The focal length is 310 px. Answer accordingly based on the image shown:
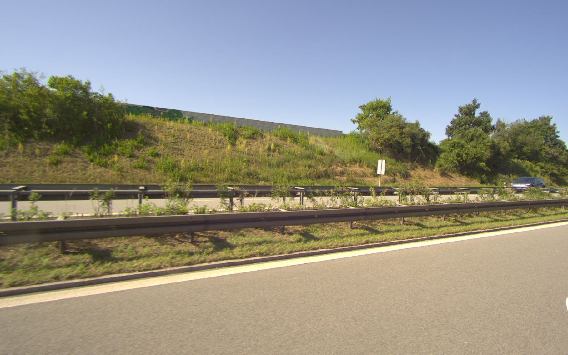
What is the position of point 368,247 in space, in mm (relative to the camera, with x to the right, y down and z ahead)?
(1844, 1453, 6705)

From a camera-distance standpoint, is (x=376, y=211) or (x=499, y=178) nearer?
(x=376, y=211)

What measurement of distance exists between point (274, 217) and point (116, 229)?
382cm

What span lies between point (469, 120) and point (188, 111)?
5185 centimetres

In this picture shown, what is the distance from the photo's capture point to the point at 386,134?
124 ft

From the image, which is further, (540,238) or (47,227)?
(540,238)

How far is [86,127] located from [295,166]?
16476 mm

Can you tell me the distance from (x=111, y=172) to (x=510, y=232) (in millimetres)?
20942

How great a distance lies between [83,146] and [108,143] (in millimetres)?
1569

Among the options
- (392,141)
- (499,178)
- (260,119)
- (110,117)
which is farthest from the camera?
(499,178)

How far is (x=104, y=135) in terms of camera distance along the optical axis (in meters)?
22.4

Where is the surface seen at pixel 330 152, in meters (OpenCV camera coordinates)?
(4.87, -2.51, 32.25)

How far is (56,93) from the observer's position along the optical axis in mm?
21206

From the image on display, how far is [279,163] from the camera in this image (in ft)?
89.8

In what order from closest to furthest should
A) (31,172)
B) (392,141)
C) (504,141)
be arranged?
(31,172) < (392,141) < (504,141)

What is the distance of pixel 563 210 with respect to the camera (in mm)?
13773

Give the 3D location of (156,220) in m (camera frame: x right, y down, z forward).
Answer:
(-2.16, 0.69, 5.19)

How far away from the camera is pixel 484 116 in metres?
55.9

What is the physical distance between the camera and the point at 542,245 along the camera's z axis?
7.31m

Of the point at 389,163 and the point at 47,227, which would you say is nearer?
the point at 47,227

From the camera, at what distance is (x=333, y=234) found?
6.89m

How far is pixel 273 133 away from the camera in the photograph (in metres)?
32.8

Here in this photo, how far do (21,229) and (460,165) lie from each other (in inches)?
1985
